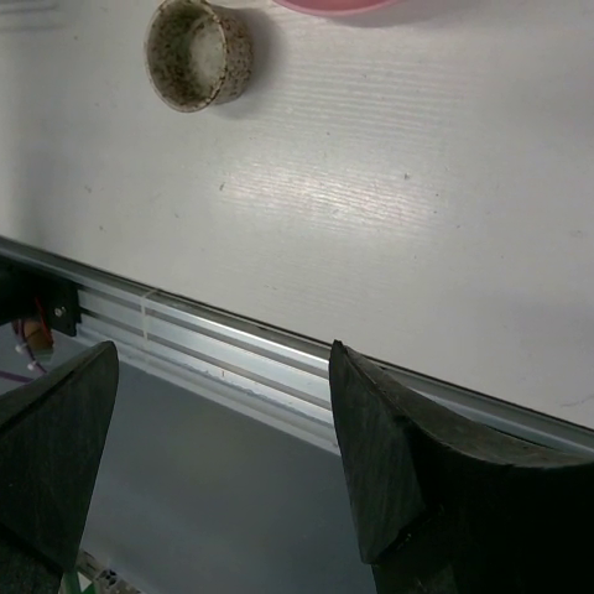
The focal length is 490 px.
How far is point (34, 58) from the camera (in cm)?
46.3
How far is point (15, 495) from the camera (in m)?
0.08
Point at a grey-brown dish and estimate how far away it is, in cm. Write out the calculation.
Pixel: (199, 46)
Endpoints: (146, 56), (253, 56)
Size in pixels = 253 − 146 = 107 px
Actual size ≈ 7.6 cm
Distance = focal length × actual size / size in pixels = 490 × 7.6 / 107 = 34.8 cm
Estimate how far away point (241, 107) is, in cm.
35.9
